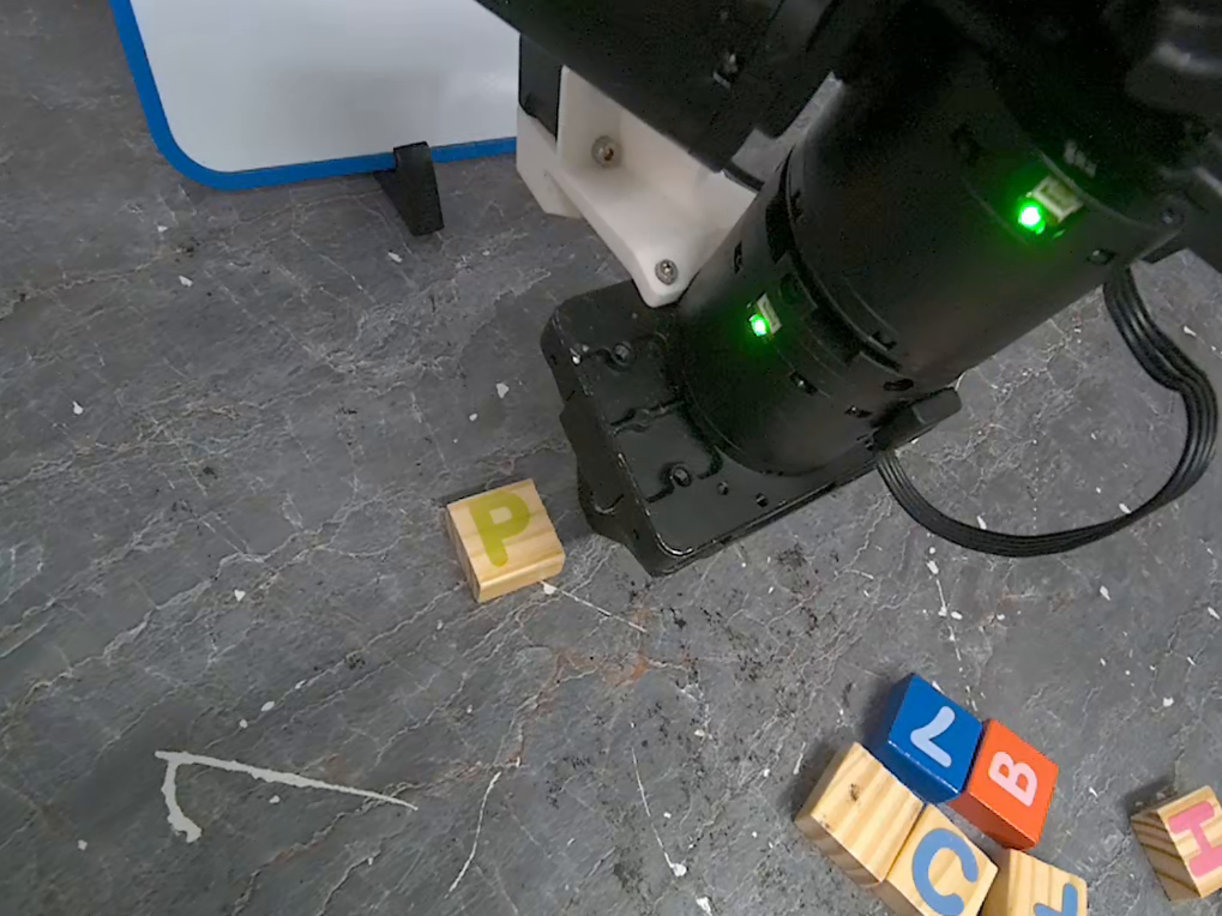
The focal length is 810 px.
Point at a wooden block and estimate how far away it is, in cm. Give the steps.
Location: (511, 549)
Edge pixels: (489, 492), (523, 587)
Size in the image = sqrt((523 - 489)**2 + (587 - 492)**2) = 101 px
Physical size ~ 3.2 cm
Depth = focal length * physical size / size in the image = 810 * 3.2 / 101 = 25.7 cm
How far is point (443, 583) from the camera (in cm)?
26.3
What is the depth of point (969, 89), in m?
0.114
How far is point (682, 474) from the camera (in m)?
0.194
